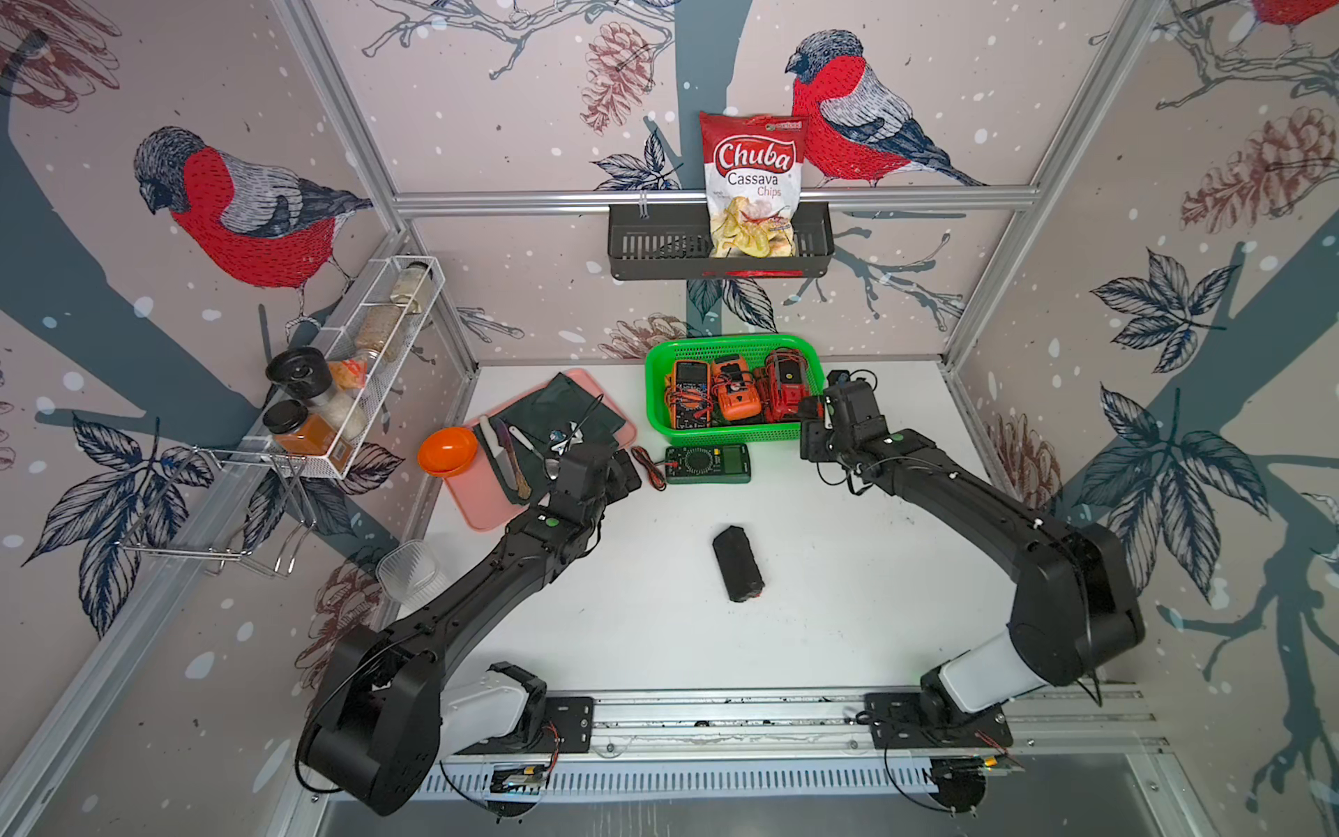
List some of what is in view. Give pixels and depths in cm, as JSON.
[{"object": "black rectangular case", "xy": [743, 577], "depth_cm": 87.0}, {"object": "small orange-black multimeter", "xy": [688, 384], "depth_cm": 105.9}, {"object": "large orange multimeter", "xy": [738, 395], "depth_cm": 104.5}, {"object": "clear plastic cup", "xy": [401, 571], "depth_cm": 93.5}, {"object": "orange plastic bowl", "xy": [448, 450], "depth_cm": 103.1}, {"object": "white wire spice rack", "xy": [342, 375], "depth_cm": 69.5}]
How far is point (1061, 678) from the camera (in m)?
0.447
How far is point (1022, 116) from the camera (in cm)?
86.2
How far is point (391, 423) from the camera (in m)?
0.977
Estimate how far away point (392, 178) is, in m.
0.917
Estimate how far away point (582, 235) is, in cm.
101.8
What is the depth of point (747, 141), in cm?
82.6
